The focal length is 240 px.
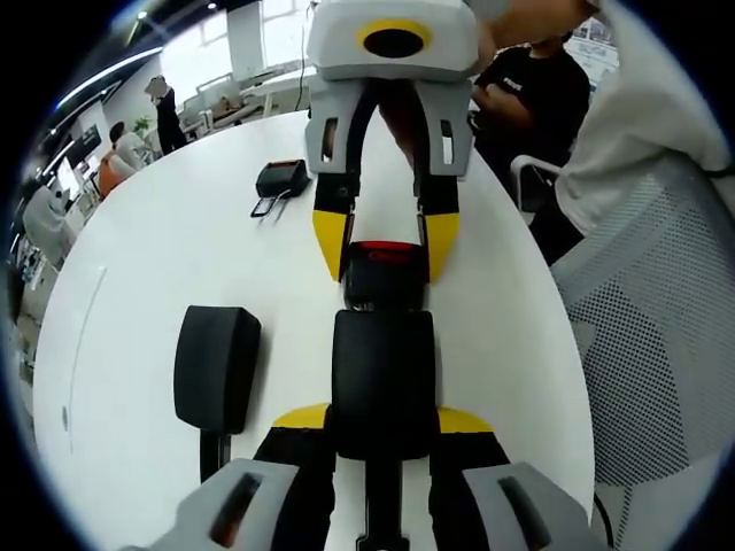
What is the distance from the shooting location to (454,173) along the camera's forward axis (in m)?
0.123

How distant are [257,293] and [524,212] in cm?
87.9

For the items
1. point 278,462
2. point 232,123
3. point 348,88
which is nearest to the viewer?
point 278,462

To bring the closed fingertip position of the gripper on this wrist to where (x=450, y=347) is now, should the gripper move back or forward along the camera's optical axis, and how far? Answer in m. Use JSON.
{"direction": "forward", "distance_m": 0.026}

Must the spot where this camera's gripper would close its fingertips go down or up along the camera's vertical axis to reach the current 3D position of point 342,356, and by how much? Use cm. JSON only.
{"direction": "up", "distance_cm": 3.0}

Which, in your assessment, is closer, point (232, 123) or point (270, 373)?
point (270, 373)

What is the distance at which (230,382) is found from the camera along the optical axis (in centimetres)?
10.6

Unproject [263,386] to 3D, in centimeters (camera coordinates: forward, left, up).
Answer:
(12.6, 6.8, -5.5)

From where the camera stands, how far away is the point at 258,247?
18.4 cm

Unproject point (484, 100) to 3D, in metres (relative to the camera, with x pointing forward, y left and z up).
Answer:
(0.647, -0.405, 0.741)

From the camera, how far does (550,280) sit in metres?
0.171

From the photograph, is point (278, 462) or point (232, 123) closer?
point (278, 462)

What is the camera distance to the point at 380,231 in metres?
0.194

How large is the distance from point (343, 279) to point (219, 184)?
0.807 ft

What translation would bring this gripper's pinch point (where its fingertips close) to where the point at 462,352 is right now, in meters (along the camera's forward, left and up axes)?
(0.024, -0.048, 0.022)

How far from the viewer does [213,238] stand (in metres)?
0.193

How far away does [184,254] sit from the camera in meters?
0.183

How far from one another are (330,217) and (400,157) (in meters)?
0.190

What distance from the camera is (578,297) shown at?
0.511 ft

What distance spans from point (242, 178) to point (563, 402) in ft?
1.298

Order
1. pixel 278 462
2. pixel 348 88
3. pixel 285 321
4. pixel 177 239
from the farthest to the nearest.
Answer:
1. pixel 177 239
2. pixel 285 321
3. pixel 348 88
4. pixel 278 462

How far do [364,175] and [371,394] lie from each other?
225 millimetres

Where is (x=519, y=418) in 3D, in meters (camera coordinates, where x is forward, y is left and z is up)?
(0.115, -0.086, -0.076)

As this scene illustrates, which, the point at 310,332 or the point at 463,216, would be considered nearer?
the point at 310,332

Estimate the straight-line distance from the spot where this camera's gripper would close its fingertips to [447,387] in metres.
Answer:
0.039

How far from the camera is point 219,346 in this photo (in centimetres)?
11.0

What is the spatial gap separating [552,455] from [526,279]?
13.6cm
